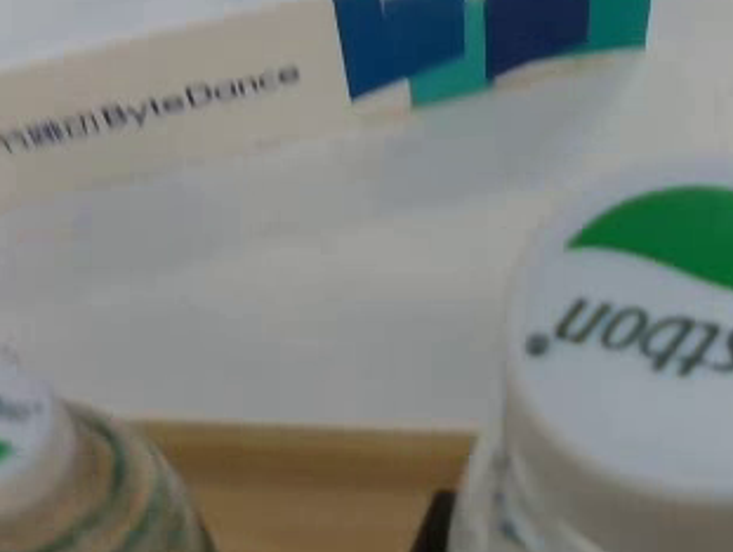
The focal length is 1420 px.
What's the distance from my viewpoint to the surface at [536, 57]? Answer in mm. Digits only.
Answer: 554
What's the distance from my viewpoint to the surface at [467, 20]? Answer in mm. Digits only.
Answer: 525
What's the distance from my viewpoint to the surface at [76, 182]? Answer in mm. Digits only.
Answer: 557
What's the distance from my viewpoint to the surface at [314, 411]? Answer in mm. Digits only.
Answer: 503
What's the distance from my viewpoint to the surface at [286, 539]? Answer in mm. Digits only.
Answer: 478
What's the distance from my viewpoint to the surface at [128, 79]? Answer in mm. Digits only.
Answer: 513
